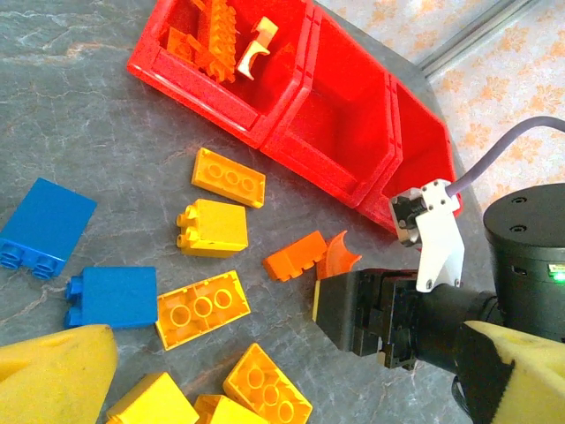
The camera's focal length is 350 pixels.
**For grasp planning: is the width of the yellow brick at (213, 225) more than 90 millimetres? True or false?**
false

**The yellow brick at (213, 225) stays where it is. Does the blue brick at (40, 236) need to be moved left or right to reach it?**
right

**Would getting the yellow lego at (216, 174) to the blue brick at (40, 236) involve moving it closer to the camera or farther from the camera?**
closer

